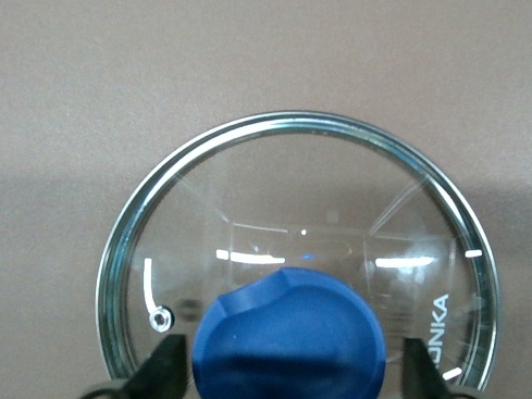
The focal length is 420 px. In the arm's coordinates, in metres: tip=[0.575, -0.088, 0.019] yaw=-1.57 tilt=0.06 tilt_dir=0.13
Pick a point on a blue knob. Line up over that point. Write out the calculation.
Blue knob: at (289, 347)
Where the gripper would land: (294, 367)
Error right in the image ≈ 0.001 m
Error up in the image ≈ 0.020 m
Image right, in the arm's axes = (cos(yaw), sin(yaw)) = (cos(-1.57), sin(-1.57)) = (0.001, -1.000)
Image up, in the arm's axes = (-sin(yaw), cos(yaw)) = (1.000, 0.001)
Move = error right × image right + error up × image up = 0.001 × (0.001, -1.000) + 0.020 × (1.000, 0.001) = (0.020, -0.001) m
New position = tip + move = (0.575, -0.088) + (0.020, -0.001) = (0.595, -0.089) m
Distance to move = √(0.020² + (-0.001)²) = 0.02002 m
Already lined up (within 0.02 m)? 0.02002 ≥ 0.02, so no
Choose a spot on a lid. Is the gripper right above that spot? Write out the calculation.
Lid: at (316, 191)
Where the gripper would land: (294, 367)
Error right in the image ≈ 0.008 m
Error up in the image ≈ 0.069 m
Image right, in the arm's axes = (cos(yaw), sin(yaw)) = (cos(-1.57), sin(-1.57)) = (0.001, -1.000)
Image up, in the arm's axes = (-sin(yaw), cos(yaw)) = (1.000, 0.001)
Move = error right × image right + error up × image up = 0.008 × (0.001, -1.000) + 0.069 × (1.000, 0.001) = (0.069, -0.008) m
New position = tip + move = (0.575, -0.088) + (0.069, -0.008) = (0.644, -0.096) m
Distance to move = √(0.069² + (-0.008)²) = 0.069 m
Lined up (within 0.02 m)? 0.069 ≥ 0.02, so no
